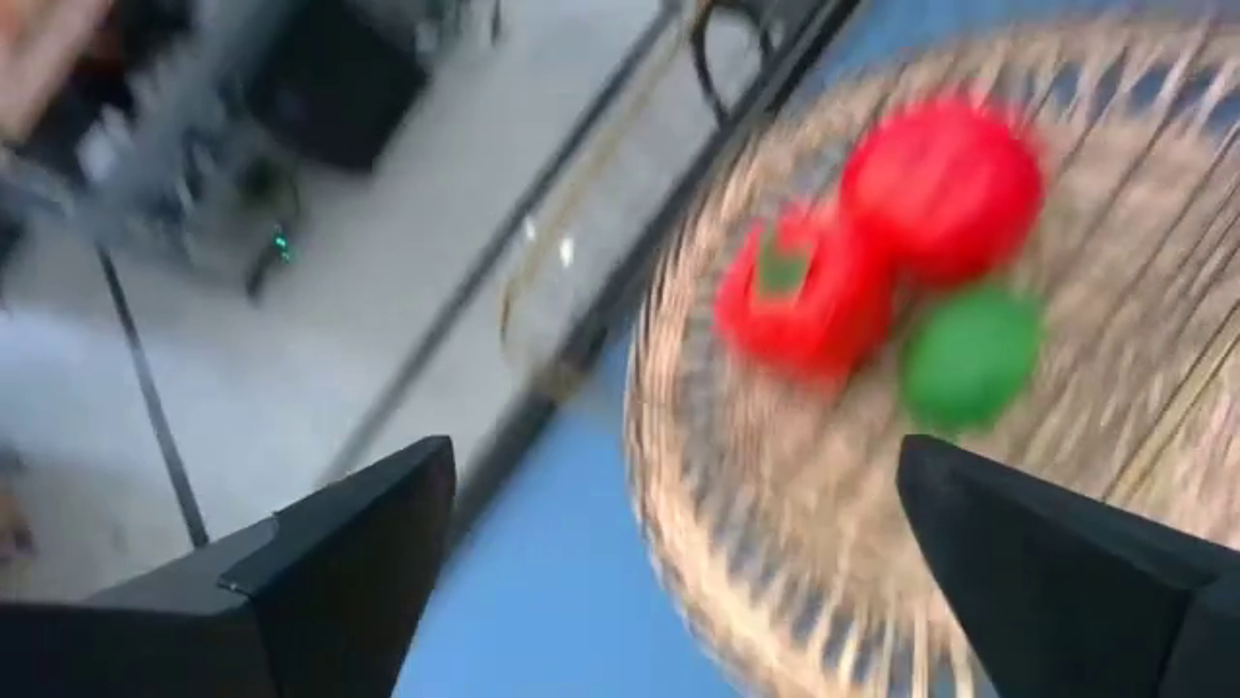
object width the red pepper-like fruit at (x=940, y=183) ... 7.7 cm
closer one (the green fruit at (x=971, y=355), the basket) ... the green fruit
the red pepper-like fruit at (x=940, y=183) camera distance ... 24.8 cm
